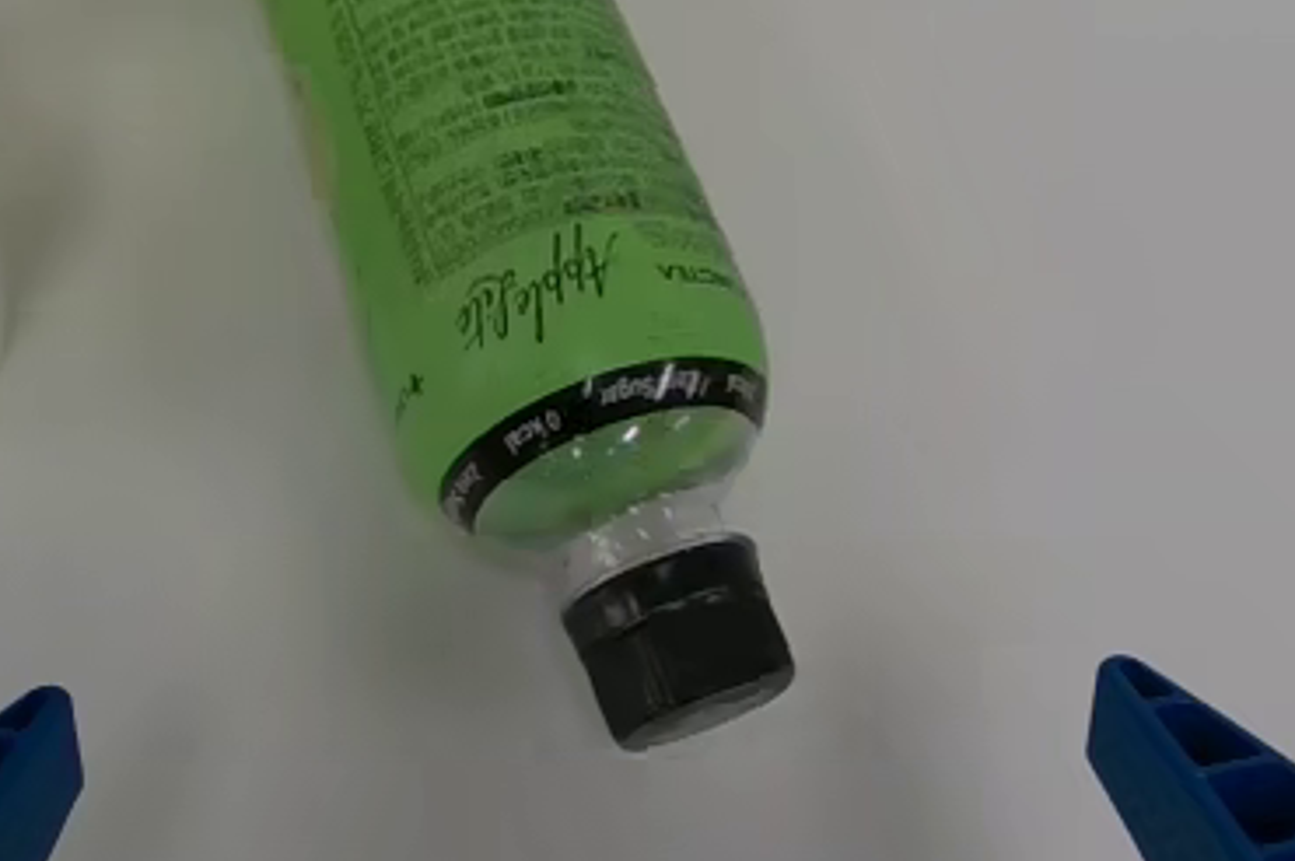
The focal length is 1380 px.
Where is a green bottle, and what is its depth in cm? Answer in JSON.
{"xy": [540, 299], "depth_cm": 20.4}
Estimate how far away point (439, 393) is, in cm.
20.9
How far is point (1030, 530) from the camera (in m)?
0.267
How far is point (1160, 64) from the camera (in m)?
0.338
